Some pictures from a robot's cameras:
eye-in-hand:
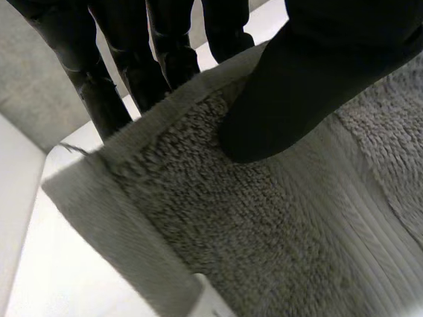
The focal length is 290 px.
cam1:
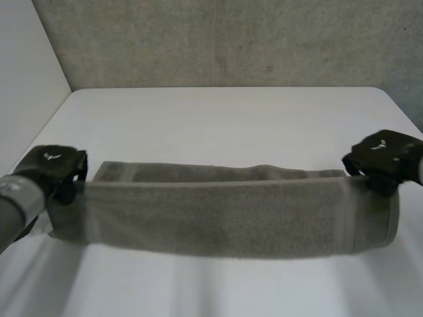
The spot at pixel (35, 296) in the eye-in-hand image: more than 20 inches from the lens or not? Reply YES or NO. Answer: NO.
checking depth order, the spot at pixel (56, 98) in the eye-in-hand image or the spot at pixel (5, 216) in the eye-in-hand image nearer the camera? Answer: The spot at pixel (5, 216) in the eye-in-hand image.
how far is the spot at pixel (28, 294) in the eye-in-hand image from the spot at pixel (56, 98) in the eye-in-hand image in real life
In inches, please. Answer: About 17.7 inches.
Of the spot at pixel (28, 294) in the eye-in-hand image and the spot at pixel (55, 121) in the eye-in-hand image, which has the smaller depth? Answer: The spot at pixel (28, 294) in the eye-in-hand image.
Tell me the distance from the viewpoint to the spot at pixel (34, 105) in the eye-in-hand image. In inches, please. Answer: About 25.5 inches.
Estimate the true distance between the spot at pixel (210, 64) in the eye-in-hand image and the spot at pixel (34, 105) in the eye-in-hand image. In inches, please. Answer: About 15.9 inches.
